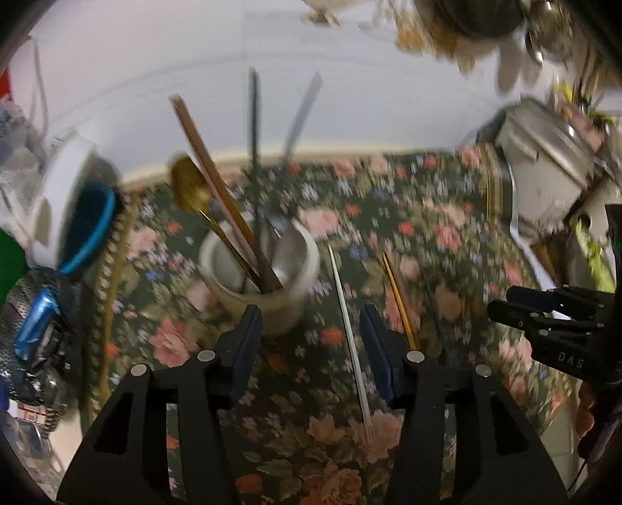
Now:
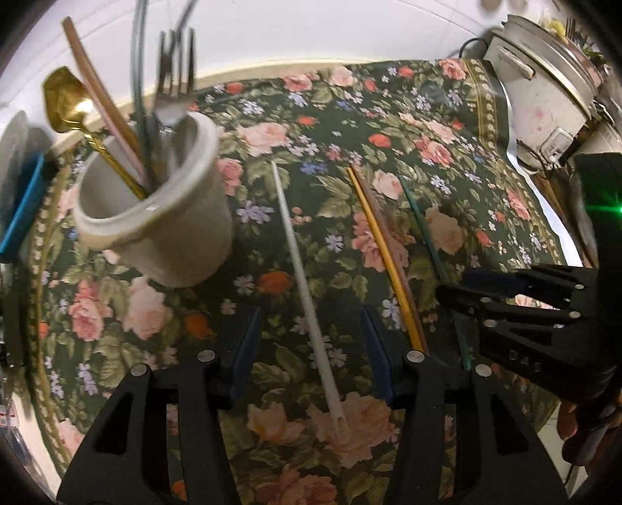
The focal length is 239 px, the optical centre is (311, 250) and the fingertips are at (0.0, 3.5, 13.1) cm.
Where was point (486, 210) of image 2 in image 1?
[483, 284]
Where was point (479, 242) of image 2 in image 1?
[473, 311]
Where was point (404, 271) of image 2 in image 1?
[416, 332]
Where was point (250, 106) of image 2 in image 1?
[307, 190]
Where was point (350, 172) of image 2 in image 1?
[383, 257]
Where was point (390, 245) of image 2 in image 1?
[408, 313]
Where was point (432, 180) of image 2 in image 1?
[442, 264]
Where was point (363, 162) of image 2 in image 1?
[393, 249]
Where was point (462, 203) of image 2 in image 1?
[463, 281]
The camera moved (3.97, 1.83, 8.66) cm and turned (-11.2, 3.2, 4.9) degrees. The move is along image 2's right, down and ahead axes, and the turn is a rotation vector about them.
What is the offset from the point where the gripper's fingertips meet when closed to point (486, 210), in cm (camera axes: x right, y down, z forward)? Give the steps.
Match in image 1: (483, 284)
Lens distortion: too large to triangulate
Depth: about 21.7 cm
Right of the camera: about 20.1 cm
Down from the camera: about -4.6 cm
Offset = (right, down, depth) - fingertips = (20.1, -4.6, 21.7) - (0.0, 3.5, 13.1) = (20.1, -8.1, 8.6) cm
Is that point where the fingertips would close? no
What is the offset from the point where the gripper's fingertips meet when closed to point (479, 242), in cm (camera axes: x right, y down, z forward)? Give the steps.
Match in image 1: (473, 311)
Lens distortion: too large to triangulate
Depth: about 19.6 cm
Right of the camera: about 16.8 cm
Down from the camera: about -0.7 cm
Offset = (right, down, depth) - fingertips = (16.8, -0.7, 19.6) - (0.0, 3.5, 13.1) = (16.8, -4.2, 6.5) cm
Is that point where the fingertips would close? no
